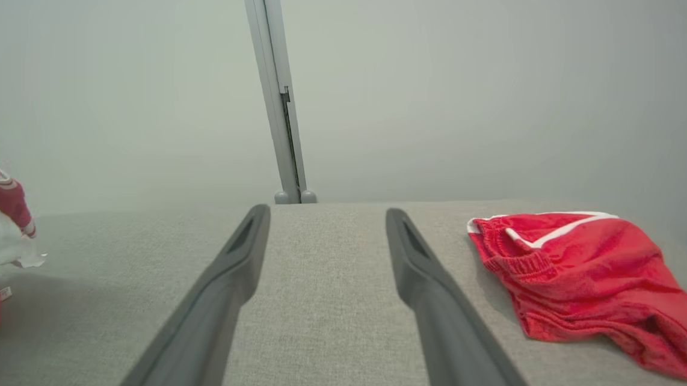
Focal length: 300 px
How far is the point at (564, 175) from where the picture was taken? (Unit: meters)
0.659 m.
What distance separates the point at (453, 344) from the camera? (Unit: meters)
0.062 m.
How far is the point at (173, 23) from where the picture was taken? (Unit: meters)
0.574 m.
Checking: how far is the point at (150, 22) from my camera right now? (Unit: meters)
0.574 m.
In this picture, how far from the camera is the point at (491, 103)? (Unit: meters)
0.603 m.
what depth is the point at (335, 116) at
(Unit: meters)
0.645 m.
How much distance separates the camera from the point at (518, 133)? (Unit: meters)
0.627 m.
